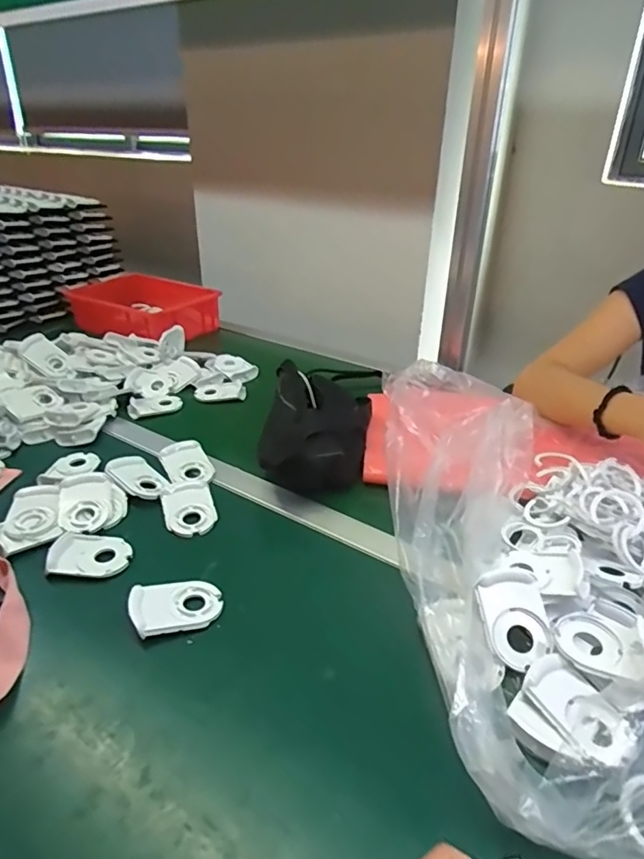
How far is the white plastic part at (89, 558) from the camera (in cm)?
58.2
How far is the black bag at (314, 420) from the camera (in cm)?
75.9
